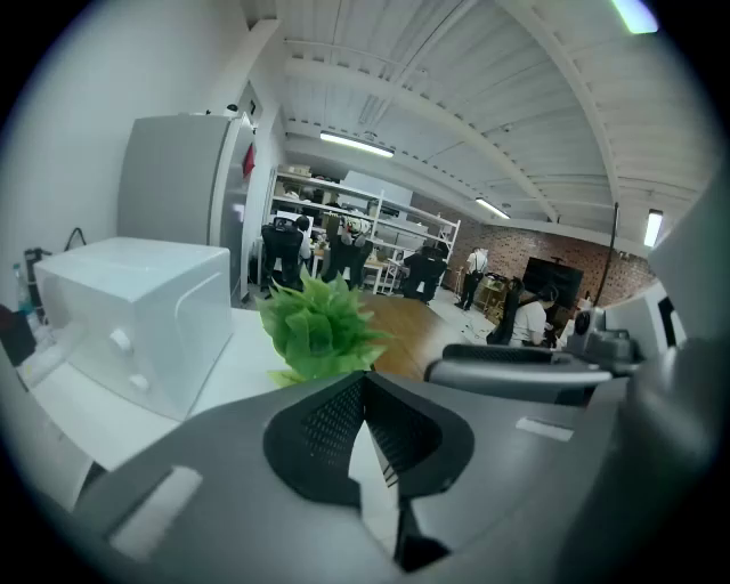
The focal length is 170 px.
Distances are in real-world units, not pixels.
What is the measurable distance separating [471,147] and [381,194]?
1.791 m

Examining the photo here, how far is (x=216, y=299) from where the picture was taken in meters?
0.307

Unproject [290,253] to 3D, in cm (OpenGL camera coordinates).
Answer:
(-88.1, 41.3, -191.5)

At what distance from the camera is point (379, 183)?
3924 mm

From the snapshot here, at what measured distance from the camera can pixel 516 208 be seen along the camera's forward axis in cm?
336.8

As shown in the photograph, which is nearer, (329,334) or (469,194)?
(329,334)

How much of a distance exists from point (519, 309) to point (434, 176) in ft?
11.315

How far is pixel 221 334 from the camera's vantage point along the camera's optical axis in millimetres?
344

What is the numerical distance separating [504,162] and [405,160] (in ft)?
6.368

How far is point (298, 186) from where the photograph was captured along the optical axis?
2.952m

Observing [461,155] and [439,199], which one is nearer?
[461,155]

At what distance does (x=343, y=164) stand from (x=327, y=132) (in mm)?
1240

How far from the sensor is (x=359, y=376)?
98 millimetres

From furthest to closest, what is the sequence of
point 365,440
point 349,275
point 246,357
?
point 349,275 → point 246,357 → point 365,440

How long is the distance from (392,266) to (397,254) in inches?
11.40

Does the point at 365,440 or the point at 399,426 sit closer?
the point at 399,426

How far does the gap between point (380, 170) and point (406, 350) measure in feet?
12.896

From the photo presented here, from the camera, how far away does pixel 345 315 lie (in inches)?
7.61

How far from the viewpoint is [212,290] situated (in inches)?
11.39

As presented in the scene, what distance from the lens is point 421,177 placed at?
357.9 centimetres

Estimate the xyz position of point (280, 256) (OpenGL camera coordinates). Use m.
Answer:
(-1.005, 0.387, -1.897)

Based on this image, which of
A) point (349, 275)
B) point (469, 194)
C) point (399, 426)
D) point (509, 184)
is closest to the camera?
point (399, 426)

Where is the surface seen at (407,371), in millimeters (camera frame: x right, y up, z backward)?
(138, -269, -520)
